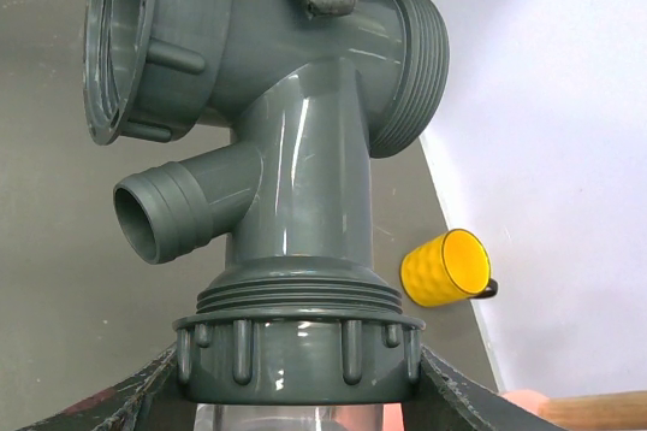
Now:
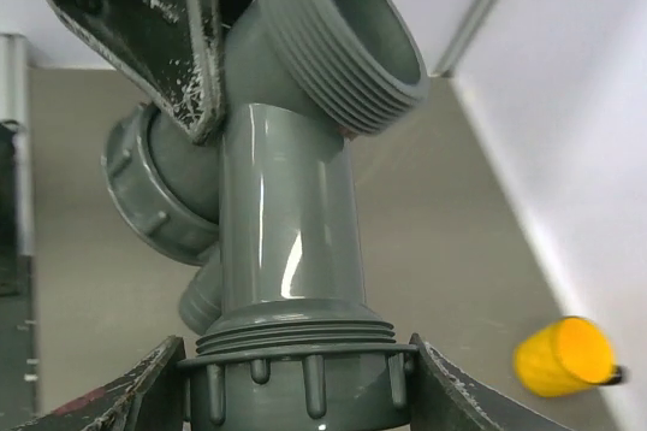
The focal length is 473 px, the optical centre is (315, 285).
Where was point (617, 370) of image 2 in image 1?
[492, 284]
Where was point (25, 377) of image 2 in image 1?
out of view
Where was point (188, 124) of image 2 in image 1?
moved
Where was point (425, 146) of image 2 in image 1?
hidden
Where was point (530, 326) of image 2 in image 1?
[419, 237]
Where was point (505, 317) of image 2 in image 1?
[397, 225]
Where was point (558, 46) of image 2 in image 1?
out of view
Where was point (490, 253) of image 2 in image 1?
[389, 158]
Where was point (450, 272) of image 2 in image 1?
hidden
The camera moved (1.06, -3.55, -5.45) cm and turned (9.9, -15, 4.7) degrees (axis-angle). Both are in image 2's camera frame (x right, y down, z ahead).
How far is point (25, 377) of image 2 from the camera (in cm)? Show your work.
Match in image 1: out of view, so can't triangulate
Depth by eye ≈ 47.8 cm
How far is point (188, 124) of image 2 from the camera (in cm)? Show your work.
Match in image 1: it moved, so can't triangulate
Depth by eye ≈ 13.8 cm
